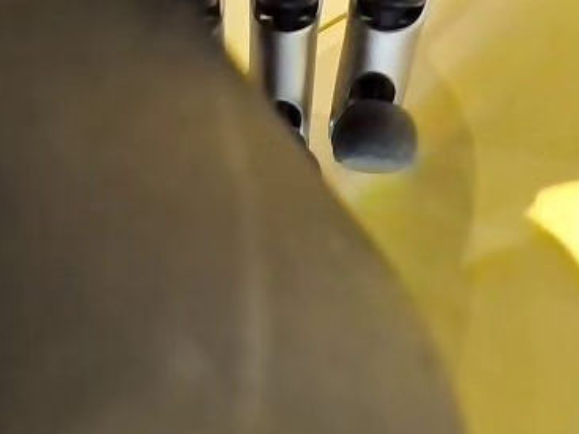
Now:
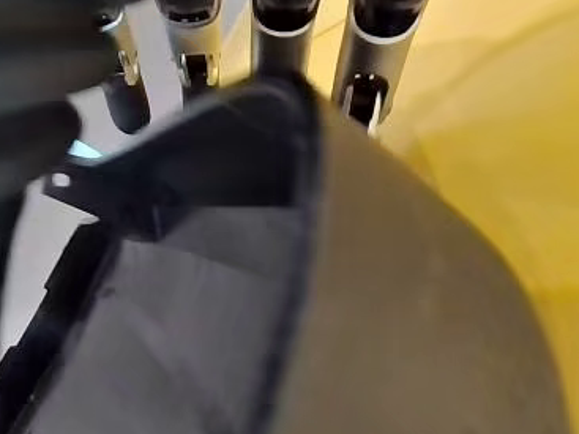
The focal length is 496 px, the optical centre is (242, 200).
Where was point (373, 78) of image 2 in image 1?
on the gripper
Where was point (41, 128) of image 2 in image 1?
on the gripper
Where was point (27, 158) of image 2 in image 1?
on the gripper
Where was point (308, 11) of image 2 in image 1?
on the gripper
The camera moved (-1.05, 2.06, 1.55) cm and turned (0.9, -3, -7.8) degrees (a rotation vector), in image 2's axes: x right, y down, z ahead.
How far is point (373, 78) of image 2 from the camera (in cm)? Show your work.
Match in image 1: it moves with the camera, so can't triangulate
Depth by eye ≈ 12.4 cm
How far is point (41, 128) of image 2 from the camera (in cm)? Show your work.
Match in image 1: it moves with the camera, so can't triangulate
Depth by eye ≈ 6.5 cm
